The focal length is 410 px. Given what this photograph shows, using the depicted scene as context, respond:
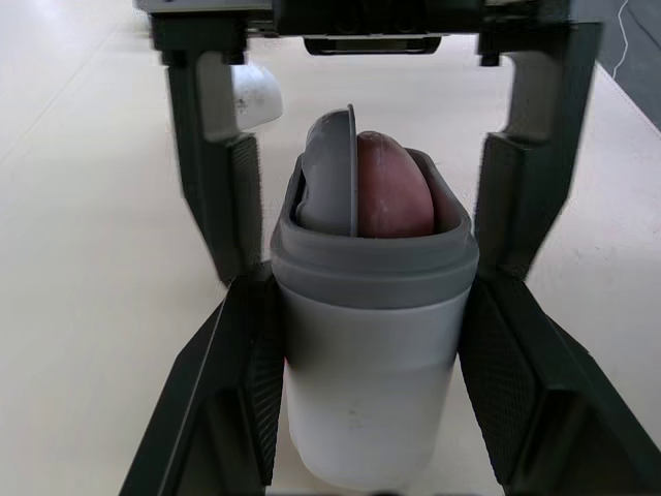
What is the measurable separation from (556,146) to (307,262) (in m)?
0.059

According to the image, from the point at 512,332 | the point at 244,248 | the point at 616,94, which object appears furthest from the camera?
the point at 616,94

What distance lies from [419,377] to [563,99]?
6.4 cm

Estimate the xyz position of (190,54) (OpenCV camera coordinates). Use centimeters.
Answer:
(-3.0, -4.1, 8.6)

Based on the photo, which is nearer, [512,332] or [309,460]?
[512,332]

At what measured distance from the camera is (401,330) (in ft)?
0.236

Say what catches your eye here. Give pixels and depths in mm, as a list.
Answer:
- soap case (367,350): 74 mm
- grey lid (334,171): 78 mm
- reddish-pink soap bar (392,191): 77 mm

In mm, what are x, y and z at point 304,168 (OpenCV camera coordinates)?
(-6, -17, 85)

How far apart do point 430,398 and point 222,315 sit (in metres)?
0.047

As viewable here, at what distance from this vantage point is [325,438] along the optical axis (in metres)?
0.091

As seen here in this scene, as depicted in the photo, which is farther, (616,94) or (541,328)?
(616,94)

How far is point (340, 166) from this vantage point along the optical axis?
77 millimetres

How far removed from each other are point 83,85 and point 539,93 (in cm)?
32.6

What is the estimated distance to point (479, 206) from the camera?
101mm

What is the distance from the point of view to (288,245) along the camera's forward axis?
75mm

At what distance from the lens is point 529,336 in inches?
2.56

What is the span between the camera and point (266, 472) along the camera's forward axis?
7.3 centimetres

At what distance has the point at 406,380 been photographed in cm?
7.9
